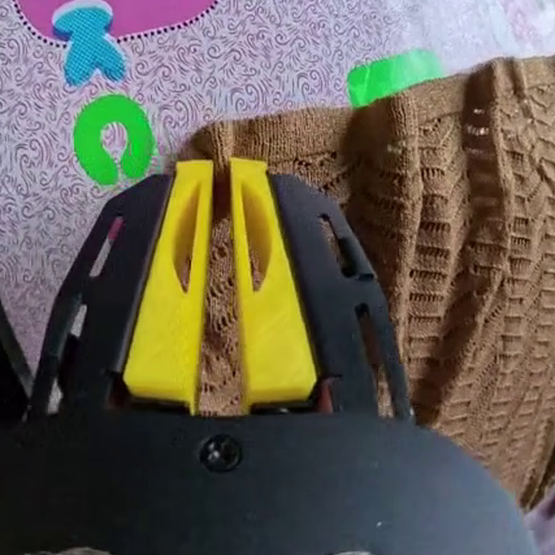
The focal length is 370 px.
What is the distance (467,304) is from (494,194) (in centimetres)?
7.3

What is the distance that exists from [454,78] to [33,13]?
24.5cm

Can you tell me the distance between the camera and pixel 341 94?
0.569 ft

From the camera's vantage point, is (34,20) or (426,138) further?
(426,138)

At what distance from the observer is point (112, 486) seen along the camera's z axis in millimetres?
48

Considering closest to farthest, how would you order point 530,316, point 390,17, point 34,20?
point 34,20
point 390,17
point 530,316

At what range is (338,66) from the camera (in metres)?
0.169

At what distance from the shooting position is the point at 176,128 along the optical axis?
15.3 centimetres

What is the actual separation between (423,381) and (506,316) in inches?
3.05

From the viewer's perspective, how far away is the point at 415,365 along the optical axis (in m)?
0.235

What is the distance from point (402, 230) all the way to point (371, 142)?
1.89 inches

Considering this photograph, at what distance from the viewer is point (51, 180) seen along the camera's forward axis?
0.469 feet

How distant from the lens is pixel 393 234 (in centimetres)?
18.9

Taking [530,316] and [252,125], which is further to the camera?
[530,316]

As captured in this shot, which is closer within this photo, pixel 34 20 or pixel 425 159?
pixel 34 20

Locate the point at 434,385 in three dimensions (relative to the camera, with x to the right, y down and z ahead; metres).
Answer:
(0.106, 0.077, 0.242)

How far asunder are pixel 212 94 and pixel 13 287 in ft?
0.447

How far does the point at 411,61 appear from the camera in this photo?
0.183 meters

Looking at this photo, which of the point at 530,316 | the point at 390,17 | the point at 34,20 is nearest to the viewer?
the point at 34,20

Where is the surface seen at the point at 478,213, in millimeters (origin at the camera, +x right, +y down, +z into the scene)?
(131, -33, 220)

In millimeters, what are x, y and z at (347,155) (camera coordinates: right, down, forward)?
(37, -60, 180)

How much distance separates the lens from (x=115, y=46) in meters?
0.134

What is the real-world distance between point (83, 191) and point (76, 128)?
0.030 metres
